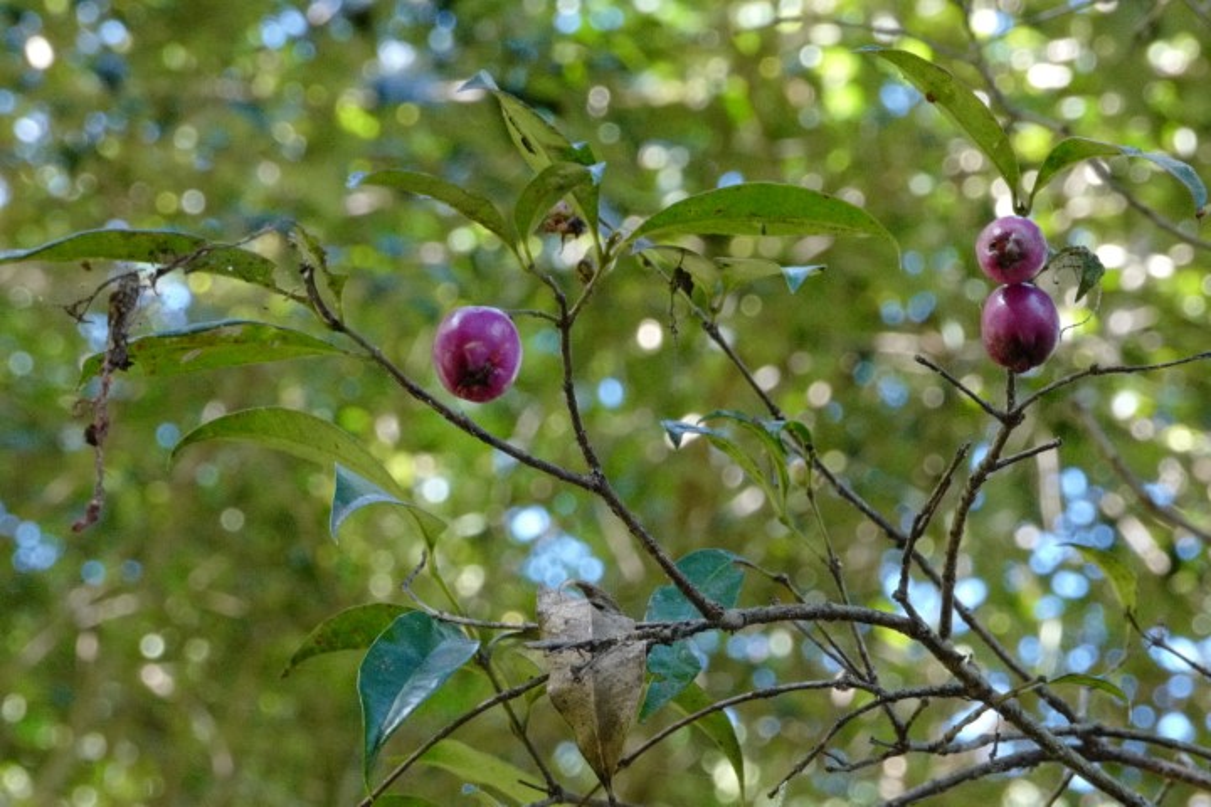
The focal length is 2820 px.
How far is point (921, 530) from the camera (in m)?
0.89
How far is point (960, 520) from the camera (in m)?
0.89
